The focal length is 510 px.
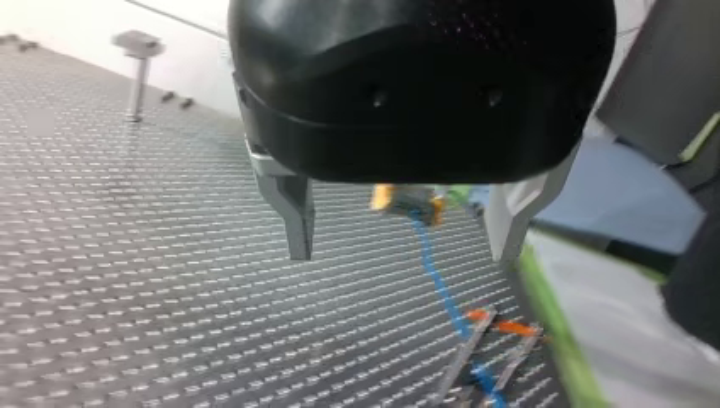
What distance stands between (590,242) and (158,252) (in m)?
0.773

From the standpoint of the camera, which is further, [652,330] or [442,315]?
[652,330]

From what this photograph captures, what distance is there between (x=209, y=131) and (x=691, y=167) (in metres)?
1.099

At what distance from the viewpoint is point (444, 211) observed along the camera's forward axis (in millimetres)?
812

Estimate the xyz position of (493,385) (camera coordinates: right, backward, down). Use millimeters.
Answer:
(64, -260, 83)

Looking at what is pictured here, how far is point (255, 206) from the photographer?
0.598 m

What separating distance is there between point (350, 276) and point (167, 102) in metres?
0.445

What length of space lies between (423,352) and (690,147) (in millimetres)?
1074

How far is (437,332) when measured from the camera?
504mm

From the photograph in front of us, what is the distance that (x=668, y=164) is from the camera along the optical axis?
1.272 m

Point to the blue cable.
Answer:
(445,294)

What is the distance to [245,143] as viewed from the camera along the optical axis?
2.475 ft

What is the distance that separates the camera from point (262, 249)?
0.523 metres

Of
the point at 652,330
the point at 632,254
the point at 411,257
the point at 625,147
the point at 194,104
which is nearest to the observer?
the point at 411,257

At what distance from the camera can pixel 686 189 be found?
122.3 centimetres

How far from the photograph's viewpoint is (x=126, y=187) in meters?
0.530

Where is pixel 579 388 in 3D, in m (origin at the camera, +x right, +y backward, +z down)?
(0.210, -0.509, 0.165)

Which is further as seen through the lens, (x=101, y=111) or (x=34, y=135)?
(x=101, y=111)
